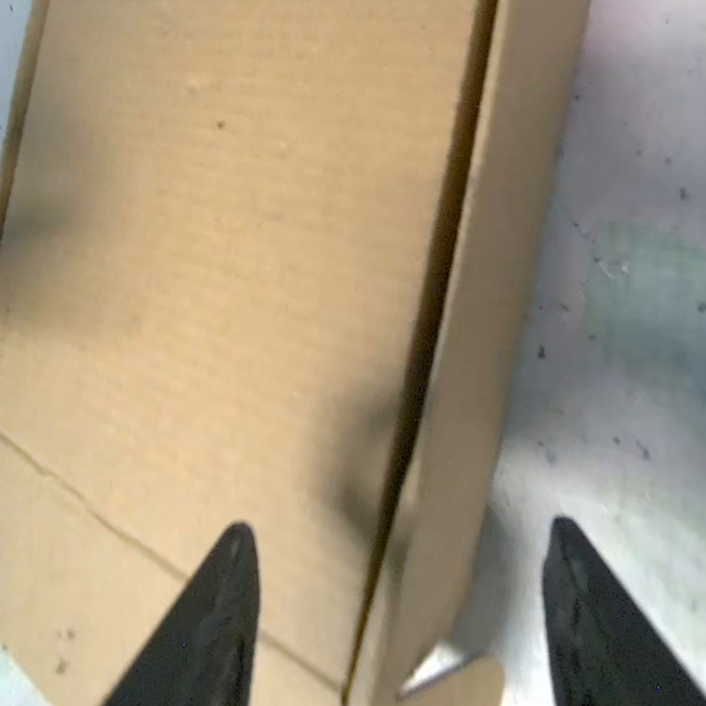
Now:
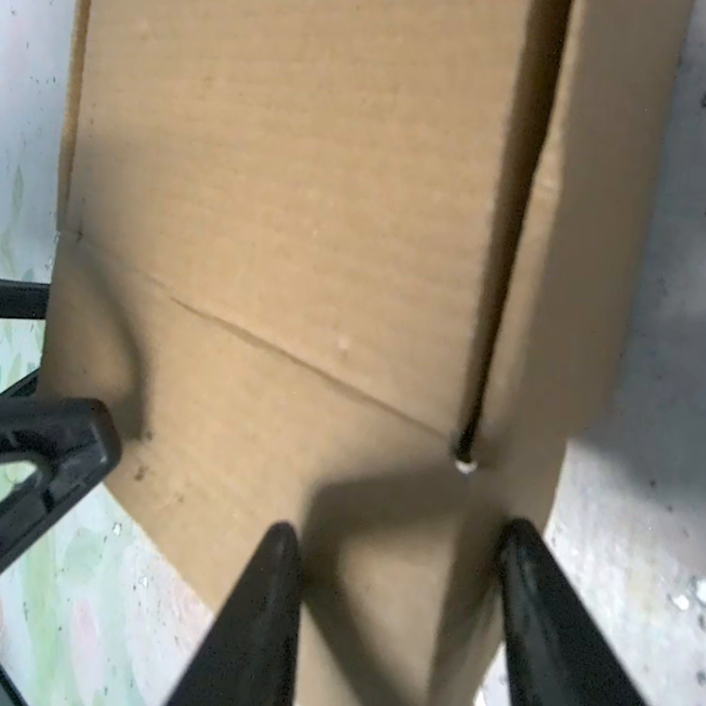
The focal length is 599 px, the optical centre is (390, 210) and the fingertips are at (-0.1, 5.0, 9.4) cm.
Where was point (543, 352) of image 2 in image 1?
[406, 608]
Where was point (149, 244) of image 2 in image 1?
[68, 453]
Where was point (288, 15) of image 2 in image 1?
[213, 291]
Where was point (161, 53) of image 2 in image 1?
[88, 275]
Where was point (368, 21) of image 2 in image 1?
[284, 325]
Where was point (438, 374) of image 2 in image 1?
[334, 635]
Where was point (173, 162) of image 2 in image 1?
[97, 383]
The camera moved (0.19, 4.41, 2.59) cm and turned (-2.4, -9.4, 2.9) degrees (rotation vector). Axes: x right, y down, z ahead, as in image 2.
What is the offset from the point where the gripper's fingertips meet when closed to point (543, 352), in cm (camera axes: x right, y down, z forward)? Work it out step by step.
Same point in image 1: (406, 608)
Lens distortion: small, but non-square pixels can throw off triangulation
Depth ≈ 8.8 cm
Right of the camera ≈ 2.2 cm
Down from the camera ≈ 1.9 cm
Offset = (right, down, depth) - fingertips = (2.2, 1.9, 8.8) - (-0.1, 5.0, 9.4) = (2.3, -3.1, -0.6) cm
Between the fingers? no
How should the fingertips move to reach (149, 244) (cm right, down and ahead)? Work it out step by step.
Same point in image 1: (68, 453)
Lens distortion: small, but non-square pixels can throw off triangulation
Depth ≈ 13.5 cm
Right of the camera = (x - centre x) · depth / focal length = (149 - 390) · 13.5 / 599 = -5.4 cm
Down from the camera = (y - centre y) · depth / focal length = (244 - 210) · 13.5 / 599 = 0.8 cm
Offset = (right, down, depth) - fingertips = (-5.4, 0.8, 13.5) - (-0.1, 5.0, 9.4) = (-5.3, -4.2, 4.1) cm
Between the fingers? no
